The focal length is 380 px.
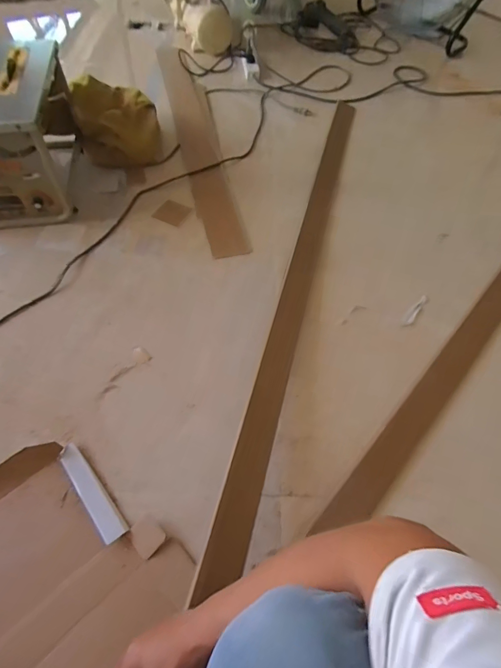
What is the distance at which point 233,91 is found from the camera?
1.495m

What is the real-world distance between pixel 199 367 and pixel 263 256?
13.37 inches

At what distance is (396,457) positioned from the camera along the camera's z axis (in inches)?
26.94

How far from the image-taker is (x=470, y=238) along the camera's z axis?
40.38 inches

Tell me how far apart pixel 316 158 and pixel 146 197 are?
53.5cm

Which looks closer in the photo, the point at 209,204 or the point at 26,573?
the point at 26,573

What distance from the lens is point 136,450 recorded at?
2.256 feet

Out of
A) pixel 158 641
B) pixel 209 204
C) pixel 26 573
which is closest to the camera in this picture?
pixel 158 641

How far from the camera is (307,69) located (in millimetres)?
1486

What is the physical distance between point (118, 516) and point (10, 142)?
2.694 feet

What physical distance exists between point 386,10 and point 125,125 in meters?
1.404

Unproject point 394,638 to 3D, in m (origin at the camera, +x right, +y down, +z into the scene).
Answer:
(0.078, 0.166, 0.205)

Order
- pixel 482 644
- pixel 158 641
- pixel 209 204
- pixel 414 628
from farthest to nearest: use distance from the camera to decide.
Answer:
1. pixel 209 204
2. pixel 158 641
3. pixel 414 628
4. pixel 482 644

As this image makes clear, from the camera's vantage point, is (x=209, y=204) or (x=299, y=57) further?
(x=299, y=57)

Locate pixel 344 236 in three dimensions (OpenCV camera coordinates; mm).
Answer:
(251, -260, 1003)

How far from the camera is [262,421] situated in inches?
26.83

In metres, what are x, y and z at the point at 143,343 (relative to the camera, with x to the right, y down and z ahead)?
(-0.229, 0.020, 0.810)

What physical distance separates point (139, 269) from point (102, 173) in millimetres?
389

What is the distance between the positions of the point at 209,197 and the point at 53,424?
28.00 inches

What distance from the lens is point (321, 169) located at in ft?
3.749

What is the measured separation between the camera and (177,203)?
1048 mm

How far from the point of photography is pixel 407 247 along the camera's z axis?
39.68 inches

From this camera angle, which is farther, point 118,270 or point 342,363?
point 118,270
